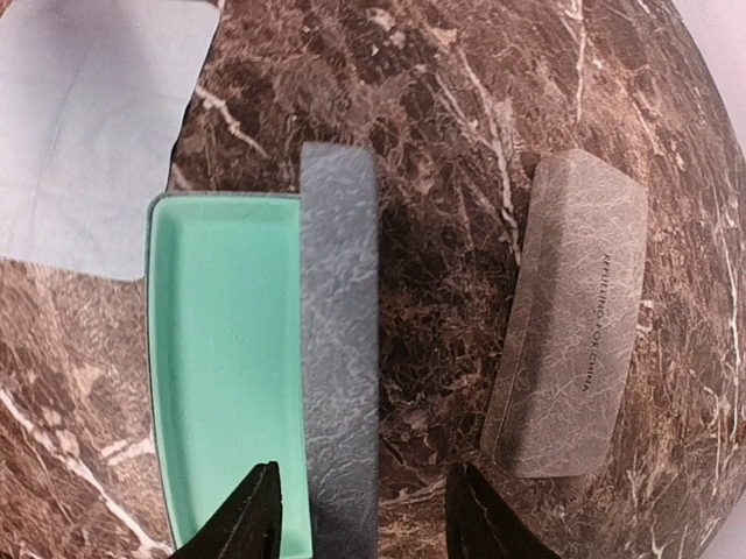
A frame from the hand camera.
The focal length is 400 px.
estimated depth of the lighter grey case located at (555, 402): 16 cm
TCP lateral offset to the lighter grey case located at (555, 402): right: 9 cm
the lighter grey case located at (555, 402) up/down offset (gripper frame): down: 3 cm
